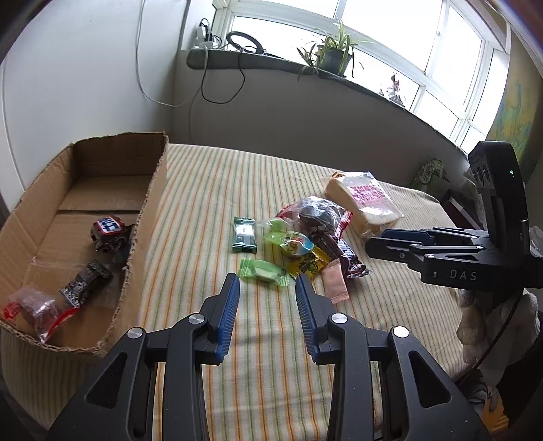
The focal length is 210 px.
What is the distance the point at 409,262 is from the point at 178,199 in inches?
9.61

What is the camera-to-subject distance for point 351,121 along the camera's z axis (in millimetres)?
650

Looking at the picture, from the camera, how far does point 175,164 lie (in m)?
0.284

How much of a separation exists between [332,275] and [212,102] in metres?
0.622

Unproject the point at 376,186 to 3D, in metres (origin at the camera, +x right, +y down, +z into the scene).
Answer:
(0.168, -0.061, 0.288)

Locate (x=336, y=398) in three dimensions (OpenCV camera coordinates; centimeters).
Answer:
(2.0, 4.9, 4.2)

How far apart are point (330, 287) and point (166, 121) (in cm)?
69.5

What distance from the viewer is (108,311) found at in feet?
0.388

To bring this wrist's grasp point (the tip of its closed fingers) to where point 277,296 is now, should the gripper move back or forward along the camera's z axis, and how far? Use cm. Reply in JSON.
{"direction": "forward", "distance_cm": 4.2}

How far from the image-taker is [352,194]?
0.269 meters

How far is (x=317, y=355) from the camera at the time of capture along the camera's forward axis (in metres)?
0.064

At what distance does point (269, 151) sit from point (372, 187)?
50.9cm

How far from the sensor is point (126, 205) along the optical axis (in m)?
0.201

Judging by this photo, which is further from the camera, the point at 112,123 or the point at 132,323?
the point at 112,123

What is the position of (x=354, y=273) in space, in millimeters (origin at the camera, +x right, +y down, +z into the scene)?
(90, 49, 200)

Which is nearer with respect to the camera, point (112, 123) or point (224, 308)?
point (224, 308)

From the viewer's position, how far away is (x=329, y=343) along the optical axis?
6.7cm

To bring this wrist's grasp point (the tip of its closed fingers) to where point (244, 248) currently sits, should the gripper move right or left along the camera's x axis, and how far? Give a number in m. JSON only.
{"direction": "left", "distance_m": 0.022}

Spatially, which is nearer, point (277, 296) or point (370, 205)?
point (277, 296)

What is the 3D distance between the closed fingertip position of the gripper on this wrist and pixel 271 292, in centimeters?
5.0

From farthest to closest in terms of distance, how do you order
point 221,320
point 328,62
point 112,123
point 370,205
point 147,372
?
1. point 328,62
2. point 112,123
3. point 370,205
4. point 221,320
5. point 147,372

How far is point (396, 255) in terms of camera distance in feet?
0.471

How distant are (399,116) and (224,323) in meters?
0.899

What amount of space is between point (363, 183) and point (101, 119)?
0.467 meters

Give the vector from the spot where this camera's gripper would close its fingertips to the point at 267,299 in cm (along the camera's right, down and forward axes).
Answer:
(0.1, 2.8, 3.9)

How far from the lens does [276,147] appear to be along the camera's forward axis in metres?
0.716

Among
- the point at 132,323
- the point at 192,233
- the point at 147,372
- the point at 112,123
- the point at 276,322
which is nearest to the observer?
the point at 147,372
